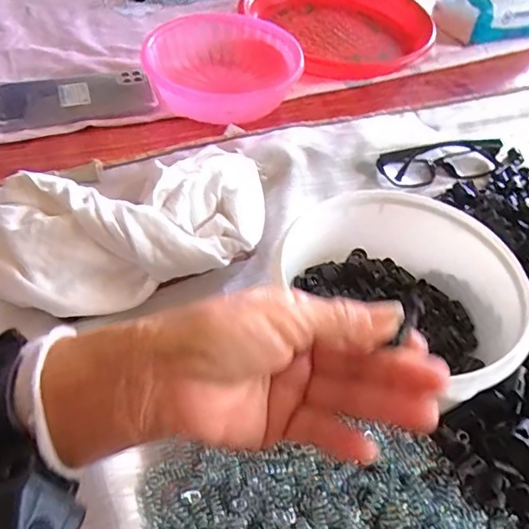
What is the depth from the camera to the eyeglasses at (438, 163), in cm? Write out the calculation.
Opposite edges: (375, 166), (502, 146)
Actual size across the line of sight ≈ 12.9 cm
Size in the image = √((502 − 375)² + (166 − 146)²) = 129 px
Focal length ≈ 510 px
Depth = focal length × actual size ÷ size in the image = 510 × 12.9 ÷ 129 = 51.0 cm
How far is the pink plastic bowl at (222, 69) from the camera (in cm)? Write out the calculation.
Opposite edges: (141, 66), (304, 66)
Actual size across the line of sight ≈ 18.9 cm
Size in the image = 304 − 141 = 163 px
Depth = focal length × actual size ÷ size in the image = 510 × 18.9 ÷ 163 = 59.1 cm
